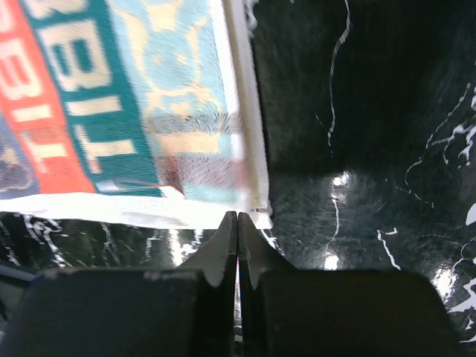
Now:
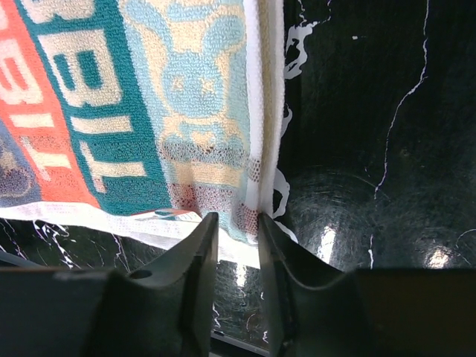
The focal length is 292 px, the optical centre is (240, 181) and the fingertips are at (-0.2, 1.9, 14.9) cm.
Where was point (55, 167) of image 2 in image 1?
[51, 158]
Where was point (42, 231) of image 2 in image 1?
[34, 230]
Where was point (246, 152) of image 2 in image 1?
[222, 113]
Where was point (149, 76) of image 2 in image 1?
[133, 56]
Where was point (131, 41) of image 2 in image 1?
[117, 26]
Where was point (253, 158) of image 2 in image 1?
[233, 115]
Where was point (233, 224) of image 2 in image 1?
[213, 190]
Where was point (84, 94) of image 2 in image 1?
[79, 78]
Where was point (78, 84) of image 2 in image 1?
[74, 69]
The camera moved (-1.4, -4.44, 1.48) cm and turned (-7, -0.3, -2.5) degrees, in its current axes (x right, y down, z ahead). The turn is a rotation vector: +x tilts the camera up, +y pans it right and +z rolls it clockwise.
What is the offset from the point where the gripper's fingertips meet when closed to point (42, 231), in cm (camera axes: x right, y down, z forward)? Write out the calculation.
In image 1: (34, 230)
Lens distortion: small
Corrected for the turn = (34, 230) rotated by (7, 0.3, 2.5) degrees = (37, 185)
Parallax in y = 185 - 231 = -46 px
Pixels from centre = 185 - 181 = 4 px
Depth = (focal length * move down - pixels from centre * move ahead) / parallax = (292 * (-4.44) - 4 * 1.48) / (-46) = (-1296.48 - 5.92) / (-46) = -1302.4 / (-46) = 28.3 cm
Right of the camera ≈ -19.6 cm
Down from the camera ≈ 4.9 cm
Offset = (right, down, depth) - fingertips = (-19.6, 4.9, 28.3) - (-0.2, 1.9, 14.9) = (-19.4, 3.0, 13.4) cm
Between the fingers? no
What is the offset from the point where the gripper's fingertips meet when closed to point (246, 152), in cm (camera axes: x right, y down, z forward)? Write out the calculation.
In image 1: (222, 113)
Lens distortion: small
Corrected for the turn = (222, 113) rotated by (7, 0.3, 2.5) degrees = (227, 73)
Parallax in y = 73 - 152 = -79 px
Pixels from centre = 73 - 181 = -108 px
Depth = (focal length * move down - pixels from centre * move ahead) / parallax = (292 * (-4.44) - (-108) * 1.48) / (-79) = (-1296.48 - (-159.84)) / (-79) = -1136.64 / (-79) = 14.4 cm
Right of the camera = (x - centre x) * depth / focal length = (246 - 240) * 14.4 / 292 = 0.3 cm
Down from the camera = (y - centre y) * depth / focal length = (152 - 181) * 14.4 / 292 = -1.4 cm
Offset = (right, down, depth) - fingertips = (0.3, -1.4, 14.4) - (-0.2, 1.9, 14.9) = (0.5, -3.3, -0.5) cm
Between the fingers? no
